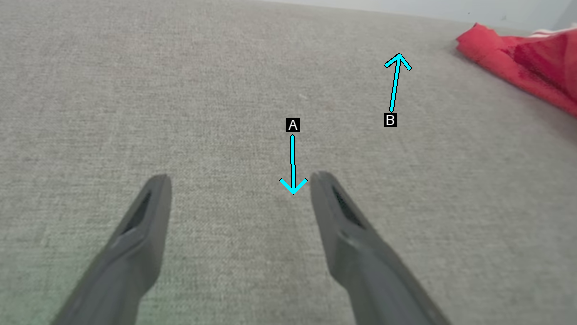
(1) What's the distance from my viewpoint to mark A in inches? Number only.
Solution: 5.7
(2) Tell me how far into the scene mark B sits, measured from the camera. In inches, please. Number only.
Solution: 9.9
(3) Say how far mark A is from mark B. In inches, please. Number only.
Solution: 6.2
